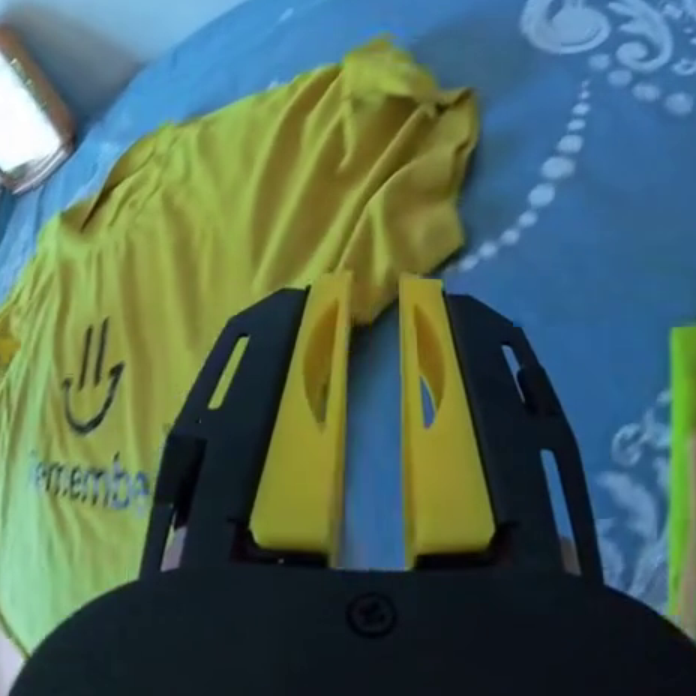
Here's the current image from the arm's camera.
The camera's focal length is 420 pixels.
The real-world distance between the spot at pixel <488, 209> and the spot at pixel <75, 459> is approximately 55 centimetres.
The real-world distance between the spot at pixel <171, 368> and the spot at pixel <527, 96> is approximately 42 centimetres.
Looking through the camera, the spot at pixel <75, 459> is about 47 centimetres away.
From the viewpoint, the spot at pixel <132, 546> is farther than the spot at pixel <527, 96> by approximately 10 centimetres.
Of the spot at pixel <447, 222> and the spot at pixel <173, 263>, the more remote from the camera is the spot at pixel <173, 263>.
